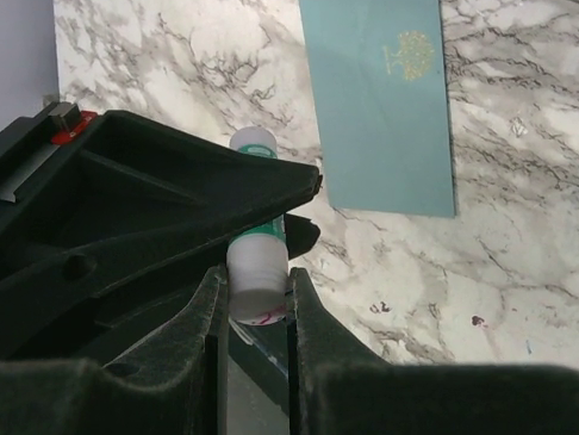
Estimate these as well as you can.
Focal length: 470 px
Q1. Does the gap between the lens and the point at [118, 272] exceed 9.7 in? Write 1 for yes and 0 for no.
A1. 0

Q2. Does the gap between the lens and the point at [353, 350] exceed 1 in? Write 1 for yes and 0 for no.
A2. 1

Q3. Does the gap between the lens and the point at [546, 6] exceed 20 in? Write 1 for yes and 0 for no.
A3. 0

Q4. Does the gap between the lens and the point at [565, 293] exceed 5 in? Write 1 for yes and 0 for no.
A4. 1

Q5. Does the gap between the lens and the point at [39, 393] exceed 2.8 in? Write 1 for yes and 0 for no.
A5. 0

